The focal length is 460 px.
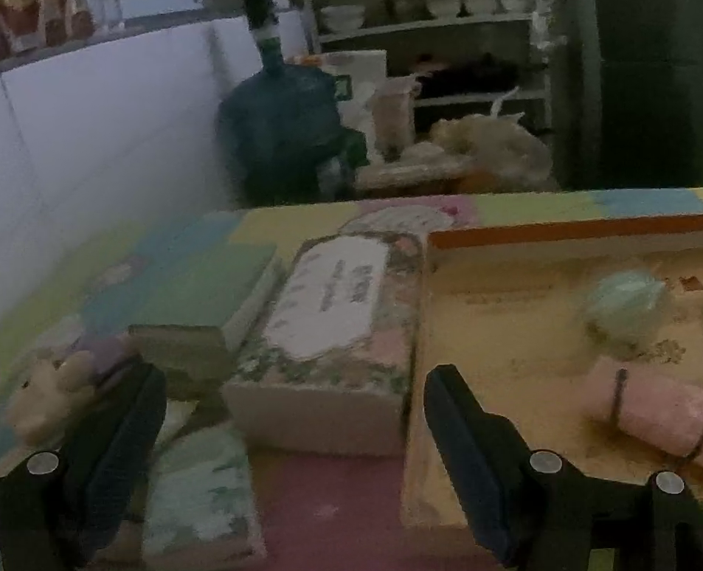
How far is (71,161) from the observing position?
0.524 m

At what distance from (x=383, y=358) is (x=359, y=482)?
0.209ft

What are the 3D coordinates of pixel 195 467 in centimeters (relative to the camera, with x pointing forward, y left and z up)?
(19.2, 7.0, -8.6)

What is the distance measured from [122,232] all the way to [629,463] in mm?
580

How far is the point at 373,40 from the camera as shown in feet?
6.071

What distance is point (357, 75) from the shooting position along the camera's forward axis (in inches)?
48.75

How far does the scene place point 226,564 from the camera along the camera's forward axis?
0.165 metres

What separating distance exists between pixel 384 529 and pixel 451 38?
2098mm

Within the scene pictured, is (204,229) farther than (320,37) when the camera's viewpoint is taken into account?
No

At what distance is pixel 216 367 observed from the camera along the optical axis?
0.232 metres

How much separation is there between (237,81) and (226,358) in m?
1.022

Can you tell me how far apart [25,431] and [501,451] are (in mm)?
235

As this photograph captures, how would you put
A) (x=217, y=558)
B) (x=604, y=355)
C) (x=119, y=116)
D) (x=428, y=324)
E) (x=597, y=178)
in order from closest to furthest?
(x=217, y=558), (x=604, y=355), (x=428, y=324), (x=119, y=116), (x=597, y=178)

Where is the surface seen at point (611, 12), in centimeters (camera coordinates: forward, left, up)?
(129.8, -103.4, 99.6)

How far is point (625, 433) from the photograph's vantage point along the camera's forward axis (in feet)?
0.632

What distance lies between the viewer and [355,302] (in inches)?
9.11

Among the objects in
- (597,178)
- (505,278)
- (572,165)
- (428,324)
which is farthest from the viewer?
(572,165)

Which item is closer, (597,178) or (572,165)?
(597,178)

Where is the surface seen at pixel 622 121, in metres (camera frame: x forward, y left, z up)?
(1.528, -1.129, 0.631)

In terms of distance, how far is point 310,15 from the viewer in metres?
1.648

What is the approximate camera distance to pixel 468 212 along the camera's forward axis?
42.4 centimetres

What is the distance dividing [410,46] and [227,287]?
1978mm

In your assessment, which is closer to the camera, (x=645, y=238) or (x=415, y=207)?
(x=645, y=238)
